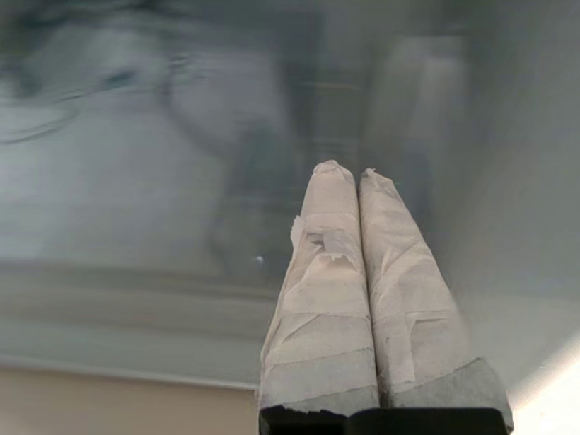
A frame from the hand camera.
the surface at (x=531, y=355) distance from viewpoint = 0.270 m.
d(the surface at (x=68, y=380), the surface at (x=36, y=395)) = 0.020 m.
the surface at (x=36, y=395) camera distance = 0.318 m.
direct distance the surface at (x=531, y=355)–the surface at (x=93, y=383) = 0.292 m.
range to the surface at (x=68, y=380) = 0.325 m.
